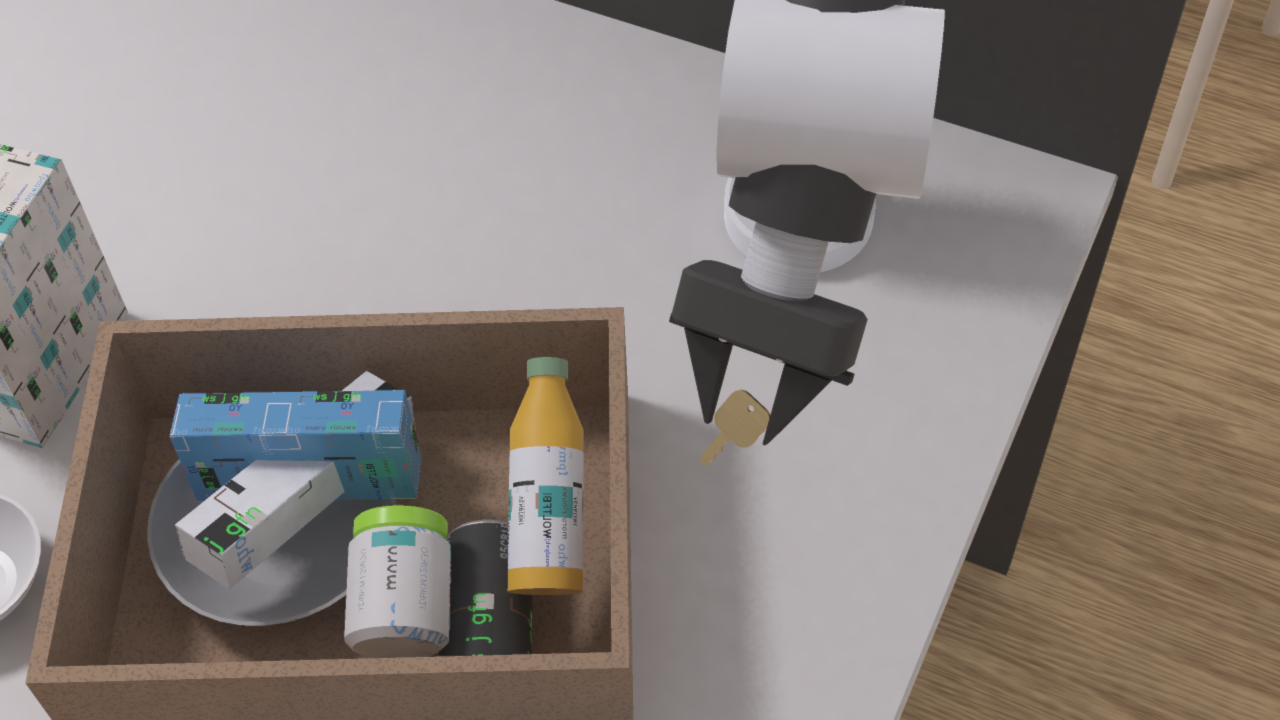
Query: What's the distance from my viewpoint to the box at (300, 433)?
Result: 124 cm
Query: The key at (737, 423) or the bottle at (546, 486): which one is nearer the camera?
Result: The key
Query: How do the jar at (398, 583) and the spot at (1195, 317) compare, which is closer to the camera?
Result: The jar at (398, 583)
